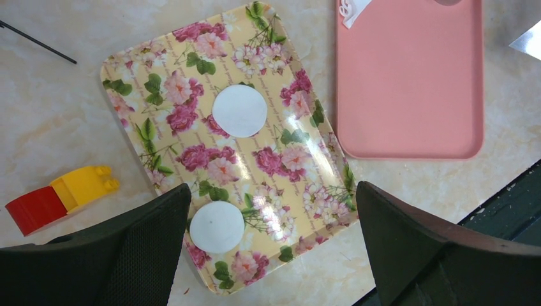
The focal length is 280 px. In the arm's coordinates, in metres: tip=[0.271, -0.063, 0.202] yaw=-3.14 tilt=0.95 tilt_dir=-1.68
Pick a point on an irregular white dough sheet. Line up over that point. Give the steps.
Irregular white dough sheet: at (239, 108)
Going straight down, the gripper lands at: (251, 180)
Error right in the image ≈ -0.016 m
Error up in the image ≈ 0.086 m
Image right, in the arm's axes = (cos(yaw), sin(yaw)) = (cos(-3.14), sin(-3.14)) = (-1.000, -0.002)
Image up, in the arm's axes = (-sin(yaw), cos(yaw)) = (0.002, -1.000)
Move = error right × image right + error up × image up = -0.016 × (-1.000, -0.002) + 0.086 × (0.002, -1.000) = (0.016, -0.086) m
Goal = tip + move = (0.271, -0.063) + (0.016, -0.086) = (0.287, -0.149) m
Length of the move = √(0.016² + (-0.086)²) = 0.087 m
Lined up to begin with (within 0.02 m)? 0.087 ≥ 0.02, so no
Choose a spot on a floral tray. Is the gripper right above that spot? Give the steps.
Floral tray: at (279, 172)
Going straight down, the gripper lands at: (251, 180)
Error right in the image ≈ 0.034 m
Error up in the image ≈ 0.010 m
Image right, in the arm's axes = (cos(yaw), sin(yaw)) = (cos(-3.14), sin(-3.14)) = (-1.000, -0.002)
Image up, in the arm's axes = (-sin(yaw), cos(yaw)) = (0.002, -1.000)
Move = error right × image right + error up × image up = 0.034 × (-1.000, -0.002) + 0.010 × (0.002, -1.000) = (-0.034, -0.010) m
Goal = tip + move = (0.271, -0.063) + (-0.034, -0.010) = (0.237, -0.073) m
Length of the move = √((-0.034)² + (-0.010)²) = 0.035 m
Lined up (within 0.02 m)? 0.035 ≥ 0.02, so no
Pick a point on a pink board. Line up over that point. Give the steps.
Pink board: at (410, 46)
Going straight down, the gripper lands at: (251, 180)
Error right in the image ≈ 0.218 m
Error up in the image ≈ 0.186 m
Image right, in the arm's axes = (cos(yaw), sin(yaw)) = (cos(-3.14), sin(-3.14)) = (-1.000, -0.002)
Image up, in the arm's axes = (-sin(yaw), cos(yaw)) = (0.002, -1.000)
Move = error right × image right + error up × image up = 0.218 × (-1.000, -0.002) + 0.186 × (0.002, -1.000) = (-0.218, -0.186) m
Goal = tip + move = (0.271, -0.063) + (-0.218, -0.186) = (0.053, -0.249) m
Length of the move = √((-0.218)² + (-0.186)²) = 0.287 m
Lined up to begin with (within 0.02 m)? 0.287 ≥ 0.02, so no
